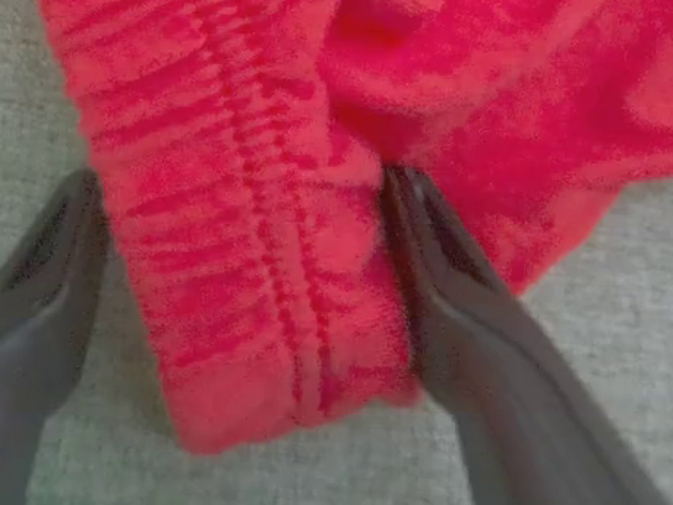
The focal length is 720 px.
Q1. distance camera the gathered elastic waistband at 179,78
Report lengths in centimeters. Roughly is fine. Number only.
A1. 8

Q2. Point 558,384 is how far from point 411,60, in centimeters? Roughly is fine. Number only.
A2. 5

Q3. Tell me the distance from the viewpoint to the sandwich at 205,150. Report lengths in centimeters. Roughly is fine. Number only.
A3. no sandwich in view

